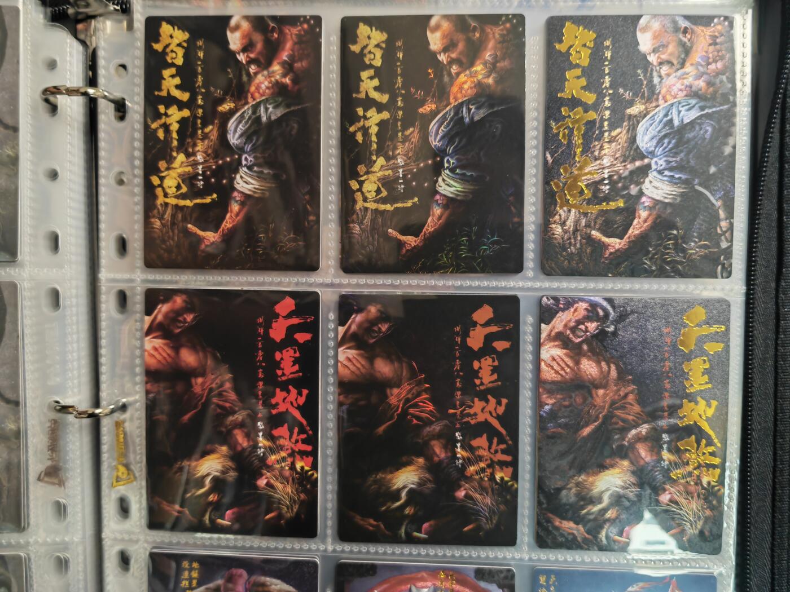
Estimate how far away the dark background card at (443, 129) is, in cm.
22.0
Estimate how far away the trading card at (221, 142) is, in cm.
22.4
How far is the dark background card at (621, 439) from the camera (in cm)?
21.9
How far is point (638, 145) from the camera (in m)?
0.215
